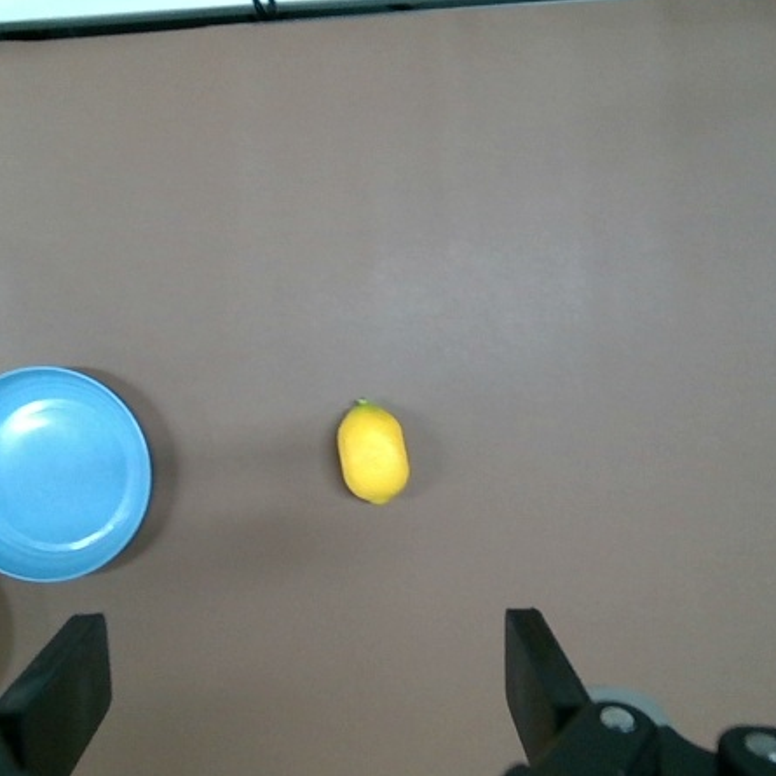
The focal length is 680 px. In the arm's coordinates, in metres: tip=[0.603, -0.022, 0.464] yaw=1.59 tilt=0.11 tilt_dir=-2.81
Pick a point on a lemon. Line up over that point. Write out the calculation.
Lemon: at (370, 433)
Spot straight below the gripper: (351, 436)
Offset right in the picture ≈ 0.017 m
Offset up in the picture ≈ 0.003 m
Picture right, in the arm's axes = (cos(yaw), sin(yaw)) = (cos(1.59), sin(1.59)) = (-0.019, 1.000)
Picture up, in the arm's axes = (-sin(yaw), cos(yaw)) = (-1.000, -0.019)
Move = offset right * picture right + offset up * picture up = 0.017 * (-0.019, 1.000) + 0.003 * (-1.000, -0.019) = (-0.003, 0.017) m
New position = tip + move = (0.603, -0.022) + (-0.003, 0.017) = (0.600, -0.005) m
Distance to move = sqrt((-0.003)^2 + 0.017^2) = 0.017 m
Lined up before the move (within 0.02 m)? 0.017 < 0.02, so yes
